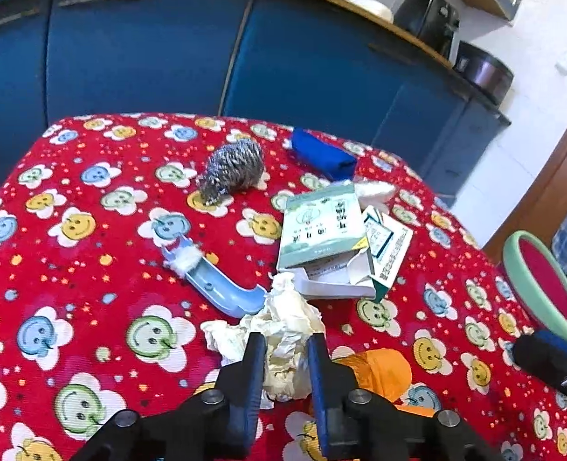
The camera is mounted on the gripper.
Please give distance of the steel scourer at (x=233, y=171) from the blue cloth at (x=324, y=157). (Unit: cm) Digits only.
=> 11.7
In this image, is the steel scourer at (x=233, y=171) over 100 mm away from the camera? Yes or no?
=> yes
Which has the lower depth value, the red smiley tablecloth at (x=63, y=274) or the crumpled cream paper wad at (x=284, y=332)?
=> crumpled cream paper wad
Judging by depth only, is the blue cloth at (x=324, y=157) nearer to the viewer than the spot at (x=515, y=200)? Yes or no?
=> yes
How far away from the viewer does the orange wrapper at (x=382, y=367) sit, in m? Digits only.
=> 0.128
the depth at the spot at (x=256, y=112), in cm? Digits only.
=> 61.6
